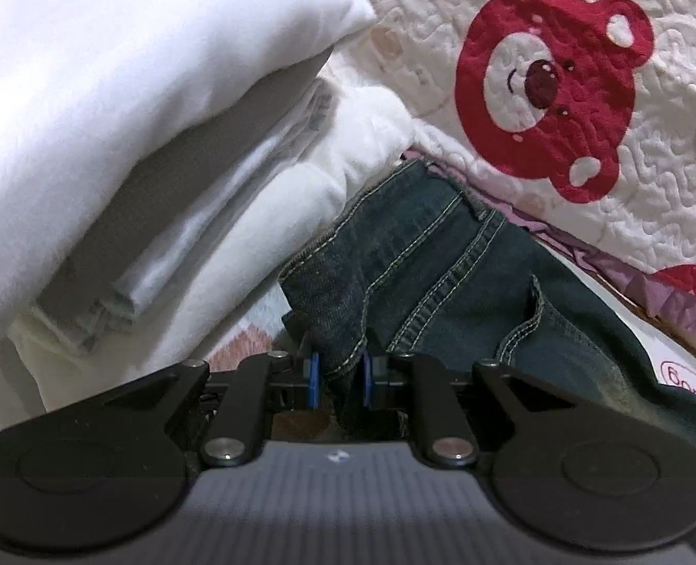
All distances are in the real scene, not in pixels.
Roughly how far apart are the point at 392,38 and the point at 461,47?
0.08m

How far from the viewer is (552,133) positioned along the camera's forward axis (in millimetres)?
365

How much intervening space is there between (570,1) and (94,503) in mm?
500

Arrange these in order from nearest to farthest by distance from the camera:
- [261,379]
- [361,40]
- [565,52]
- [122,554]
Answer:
[122,554] → [261,379] → [565,52] → [361,40]

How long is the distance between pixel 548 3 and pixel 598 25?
0.06m

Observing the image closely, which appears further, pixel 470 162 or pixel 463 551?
pixel 470 162

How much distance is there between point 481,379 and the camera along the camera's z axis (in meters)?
0.09

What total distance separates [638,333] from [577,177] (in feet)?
0.65

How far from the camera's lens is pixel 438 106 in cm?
40.7

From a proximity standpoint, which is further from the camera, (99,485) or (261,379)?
(261,379)

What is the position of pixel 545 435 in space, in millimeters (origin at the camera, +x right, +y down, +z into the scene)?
(37, 29, 63)

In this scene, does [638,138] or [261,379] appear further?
[638,138]

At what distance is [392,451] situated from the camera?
0.222ft

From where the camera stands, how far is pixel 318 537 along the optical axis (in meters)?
0.05

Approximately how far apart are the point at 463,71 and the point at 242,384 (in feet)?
1.36

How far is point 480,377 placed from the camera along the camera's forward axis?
9.0cm

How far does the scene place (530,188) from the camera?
403 mm

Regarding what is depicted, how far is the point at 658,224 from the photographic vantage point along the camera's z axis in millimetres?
349

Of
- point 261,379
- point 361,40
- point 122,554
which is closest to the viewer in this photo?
point 122,554

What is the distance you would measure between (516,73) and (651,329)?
0.35 metres

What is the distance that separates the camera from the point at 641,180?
13.32 inches

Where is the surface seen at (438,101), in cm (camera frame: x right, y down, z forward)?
(10.4, -20.4, 40.4)

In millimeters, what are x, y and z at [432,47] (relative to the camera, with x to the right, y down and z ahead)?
(97, -263, 377)
